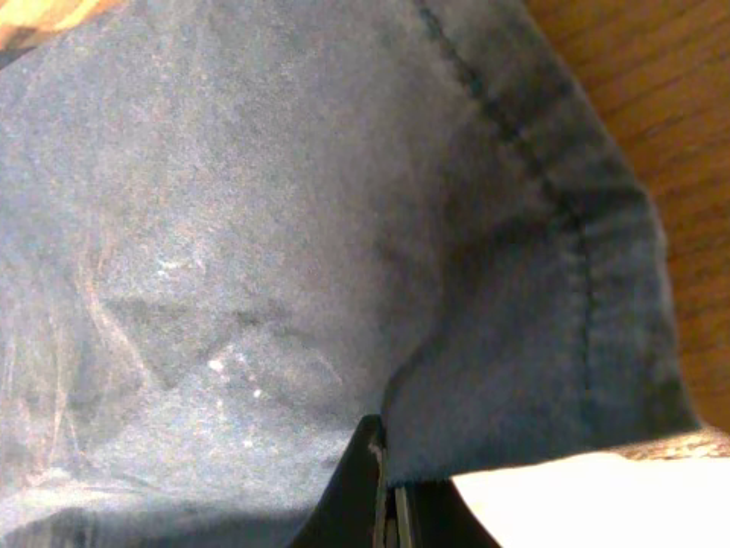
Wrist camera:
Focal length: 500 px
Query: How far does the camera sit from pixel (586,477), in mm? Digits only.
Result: 96
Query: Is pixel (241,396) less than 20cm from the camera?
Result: Yes.
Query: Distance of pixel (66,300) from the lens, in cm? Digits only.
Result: 16.8
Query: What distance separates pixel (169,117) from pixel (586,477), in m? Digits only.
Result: 0.128
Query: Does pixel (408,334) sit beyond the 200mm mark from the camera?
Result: No.
